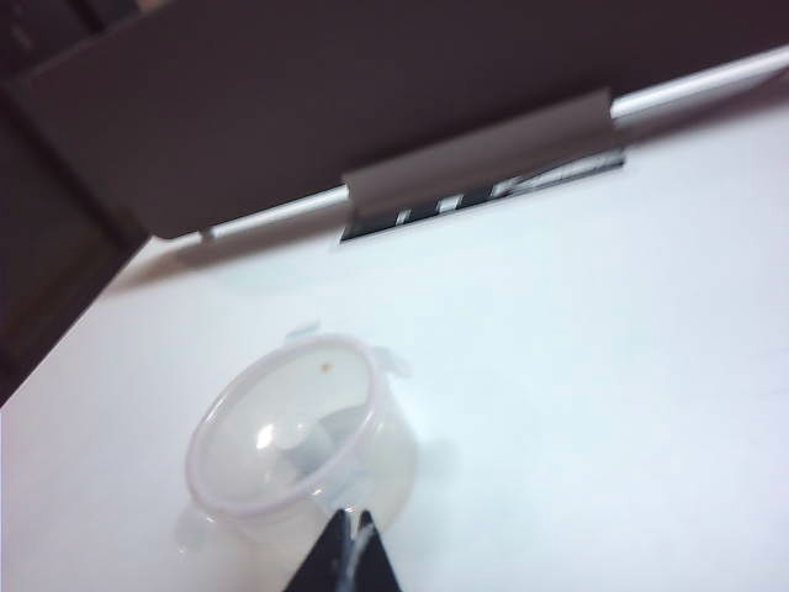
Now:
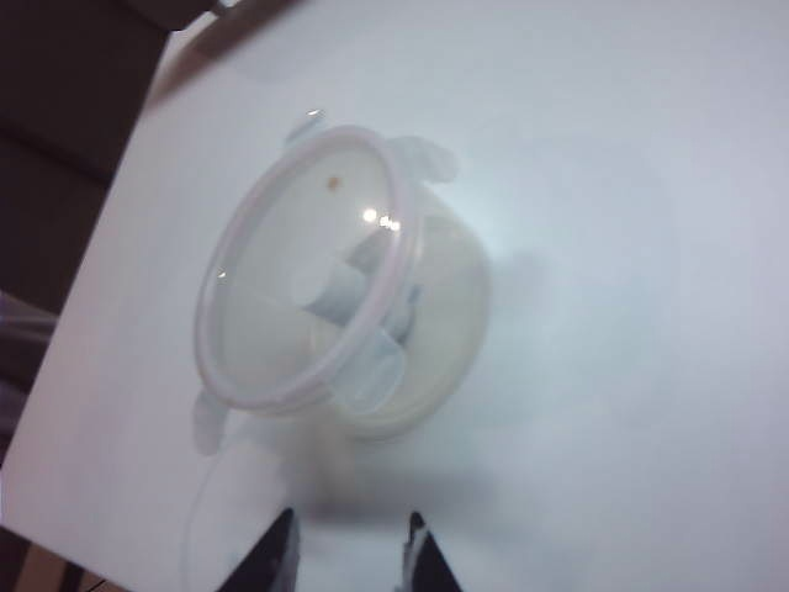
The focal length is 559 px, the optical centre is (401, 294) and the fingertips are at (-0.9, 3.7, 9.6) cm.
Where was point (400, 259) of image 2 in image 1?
[371, 424]
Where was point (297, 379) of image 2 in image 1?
[279, 496]
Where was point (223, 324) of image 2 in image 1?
[210, 455]
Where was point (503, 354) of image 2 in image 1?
[423, 507]
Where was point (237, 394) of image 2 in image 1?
[226, 504]
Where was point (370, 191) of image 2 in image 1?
[352, 377]
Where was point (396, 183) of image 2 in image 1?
[375, 374]
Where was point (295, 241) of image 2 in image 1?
[284, 403]
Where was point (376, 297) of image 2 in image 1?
[352, 444]
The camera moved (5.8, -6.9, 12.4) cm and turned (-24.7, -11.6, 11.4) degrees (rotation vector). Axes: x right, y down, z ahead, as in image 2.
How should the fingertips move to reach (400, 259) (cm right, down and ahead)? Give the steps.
Same point in image 1: (371, 424)
Lens distortion: small
Corrected for the turn = (371, 424) rotated by (24.7, 11.6, -11.4) degrees = (488, 172)
Parallax in x = 488 − 400 = 88 px
Pixels from centre = 488 − 401 = 87 px
Depth = (focal length × move right − pixels from centre × move ahead) / parallax = (559 × 5.8 − 87 × 12.4) / 88 = (3242.2 − 1078.8) / 88 = 2163.4 / 88 = 24.6 cm
Right of the camera = (x − centre x) × depth / focal length = (400 − 401) × 24.6 / 559 = 0.0 cm
Down from the camera = (y − centre y) × depth / focal length = (259 − 294) × 24.6 / 559 = -1.5 cm
Offset = (right, down, depth) − fingertips = (0.0, -1.5, 24.6) − (-0.9, 3.7, 9.6) = (0.9, -5.2, 15.0) cm
If I closed now, would that point be between the fingertips? no
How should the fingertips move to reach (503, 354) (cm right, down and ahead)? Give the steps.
Same point in image 1: (423, 507)
Lens distortion: small
Corrected for the turn = (423, 507) rotated by (24.7, 11.6, -11.4) degrees = (552, 240)
Parallax in y = 240 − 354 = -114 px
Pixels from centre = 240 − 294 = -54 px
Depth = (focal length × move down − pixels from centre × move ahead) / parallax = (559 × (-6.9) − (-54) × 12.4) / (-114) = (-3857.1 − (-669.6)) / (-114) = -3187.5 / (-114) = 28.0 cm
Right of the camera = (x − centre x) × depth / focal length = (503 − 401) × 28.0 / 559 = 5.1 cm
Down from the camera = (y − centre y) × depth / focal length = (354 − 294) × 28.0 / 559 = 3.0 cm
Offset = (right, down, depth) − fingertips = (5.1, 3.0, 28.0) − (-0.9, 3.7, 9.6) = (6.0, -0.7, 18.4) cm
If I closed now, would that point be between the fingertips? no
